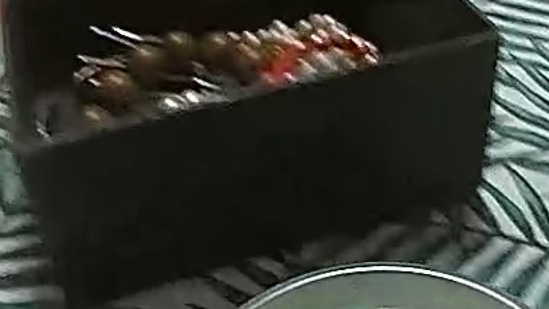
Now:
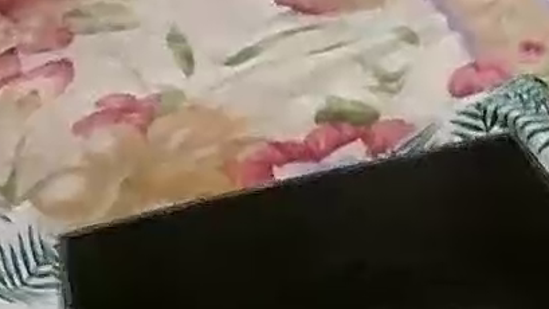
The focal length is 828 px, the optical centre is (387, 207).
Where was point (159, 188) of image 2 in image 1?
hidden
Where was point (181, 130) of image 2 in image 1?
hidden
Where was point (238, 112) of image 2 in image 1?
hidden
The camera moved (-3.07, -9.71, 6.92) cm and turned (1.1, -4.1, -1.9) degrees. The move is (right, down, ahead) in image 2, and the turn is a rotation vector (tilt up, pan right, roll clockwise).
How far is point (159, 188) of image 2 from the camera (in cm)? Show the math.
Same point in image 1: hidden, so can't triangulate
Depth ≈ 72.1 cm
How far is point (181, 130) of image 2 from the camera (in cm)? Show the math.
Same point in image 1: hidden, so can't triangulate
Depth ≈ 79.3 cm
